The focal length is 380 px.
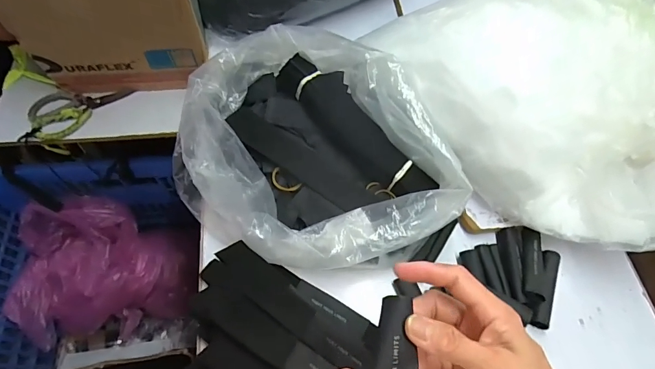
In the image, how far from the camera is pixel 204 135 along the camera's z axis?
0.552 m

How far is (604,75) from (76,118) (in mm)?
832

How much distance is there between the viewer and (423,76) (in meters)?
0.523

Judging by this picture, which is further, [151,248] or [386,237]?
[151,248]

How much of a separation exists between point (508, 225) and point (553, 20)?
0.269 metres

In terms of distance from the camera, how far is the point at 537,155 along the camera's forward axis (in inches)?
17.97

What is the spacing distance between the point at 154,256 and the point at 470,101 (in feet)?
2.929

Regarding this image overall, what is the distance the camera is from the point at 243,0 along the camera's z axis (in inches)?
25.29

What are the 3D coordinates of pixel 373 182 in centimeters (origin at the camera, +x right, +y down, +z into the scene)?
(6.8, -0.3, 55.6)

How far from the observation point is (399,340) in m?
0.255

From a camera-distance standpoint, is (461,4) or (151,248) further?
(151,248)

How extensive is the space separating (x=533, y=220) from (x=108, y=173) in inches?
34.03

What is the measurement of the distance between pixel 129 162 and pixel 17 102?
250 mm

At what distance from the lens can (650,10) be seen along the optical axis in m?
0.463

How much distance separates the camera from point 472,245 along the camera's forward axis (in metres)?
0.545

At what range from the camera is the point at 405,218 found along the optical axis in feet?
1.552

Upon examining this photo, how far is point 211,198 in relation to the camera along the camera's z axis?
20.36 inches

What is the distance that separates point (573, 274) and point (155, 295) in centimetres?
95.4

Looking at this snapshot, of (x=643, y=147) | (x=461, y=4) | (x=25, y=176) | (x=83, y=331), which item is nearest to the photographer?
(x=643, y=147)

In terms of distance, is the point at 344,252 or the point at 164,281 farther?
the point at 164,281

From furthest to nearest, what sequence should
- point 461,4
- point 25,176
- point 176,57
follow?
point 25,176
point 176,57
point 461,4

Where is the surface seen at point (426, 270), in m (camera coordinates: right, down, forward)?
(0.073, 0.063, 0.277)

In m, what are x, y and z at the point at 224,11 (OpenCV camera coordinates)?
(-0.184, -0.308, 0.676)
